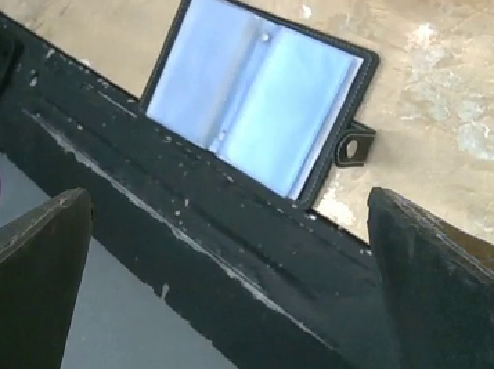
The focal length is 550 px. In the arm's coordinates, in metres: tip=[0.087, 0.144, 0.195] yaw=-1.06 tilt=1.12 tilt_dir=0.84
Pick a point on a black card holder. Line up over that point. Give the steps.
Black card holder: at (348, 145)
Where the gripper would land: (412, 209)
Gap right in the picture ≈ -0.023 m
Gap up in the picture ≈ 0.034 m
Picture right, in the arm's axes = (cos(yaw), sin(yaw)) = (cos(-1.06), sin(-1.06)) = (0.489, -0.872)
Picture up, in the arm's axes = (-sin(yaw), cos(yaw)) = (0.872, 0.489)
Move = gap right × picture right + gap up × picture up = -0.023 × (0.489, -0.872) + 0.034 × (0.872, 0.489) = (0.018, 0.037) m
New position = tip + move = (0.087, 0.144) + (0.018, 0.037) = (0.105, 0.181) m
Distance to move = √(0.018² + 0.037²) = 0.041 m
Lined up before the move (within 0.02 m)? 0.041 ≥ 0.02, so no
